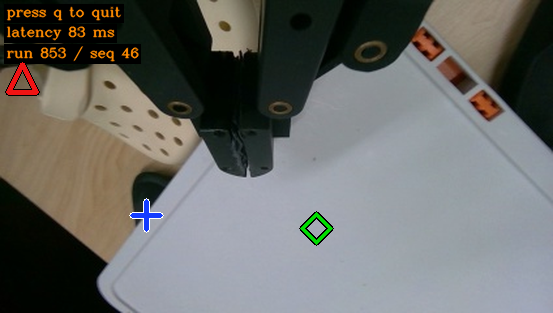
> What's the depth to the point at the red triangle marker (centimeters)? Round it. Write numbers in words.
Thirty-six centimetres
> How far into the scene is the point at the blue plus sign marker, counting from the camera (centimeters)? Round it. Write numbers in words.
Fifteen centimetres
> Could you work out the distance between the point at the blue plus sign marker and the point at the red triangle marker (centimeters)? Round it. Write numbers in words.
Thirty-five centimetres
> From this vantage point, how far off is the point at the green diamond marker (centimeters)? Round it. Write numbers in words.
Thirteen centimetres
